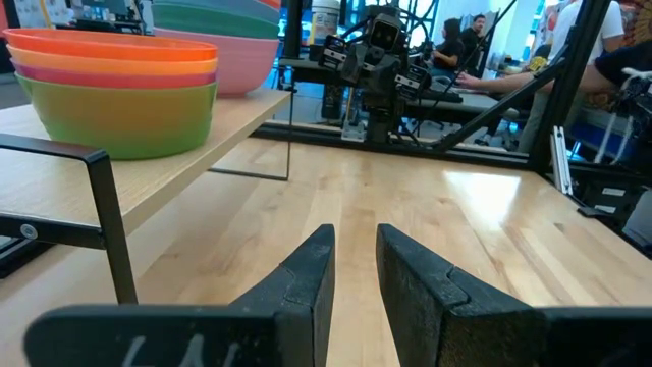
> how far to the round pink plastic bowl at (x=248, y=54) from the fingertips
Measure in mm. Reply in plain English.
The round pink plastic bowl at (x=248, y=54) is located 335 millimetres from the end effector's fingertips.
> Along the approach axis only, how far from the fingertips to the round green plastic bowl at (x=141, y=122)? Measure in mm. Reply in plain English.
The approach depth from the fingertips to the round green plastic bowl at (x=141, y=122) is about 104 millimetres.
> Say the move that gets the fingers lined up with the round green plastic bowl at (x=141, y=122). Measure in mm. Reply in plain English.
To center the round green plastic bowl at (x=141, y=122) on the tool axis, the gripper moves 125 millimetres left and 24 millimetres up.
